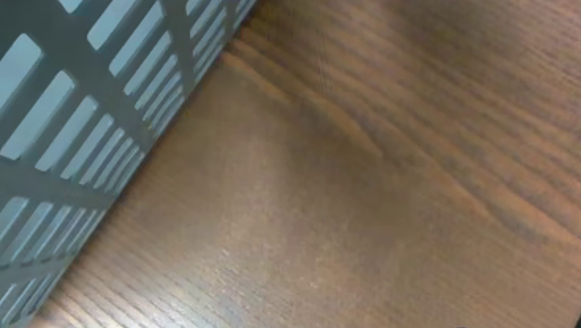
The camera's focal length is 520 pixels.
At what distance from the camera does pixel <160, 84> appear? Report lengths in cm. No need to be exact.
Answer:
22
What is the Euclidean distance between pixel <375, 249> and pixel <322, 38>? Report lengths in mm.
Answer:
134
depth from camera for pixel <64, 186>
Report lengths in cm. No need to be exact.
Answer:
18
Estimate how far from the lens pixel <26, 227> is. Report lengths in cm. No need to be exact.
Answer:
17
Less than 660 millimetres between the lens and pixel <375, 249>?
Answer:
Yes
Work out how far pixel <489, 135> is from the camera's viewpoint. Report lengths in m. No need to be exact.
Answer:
0.33
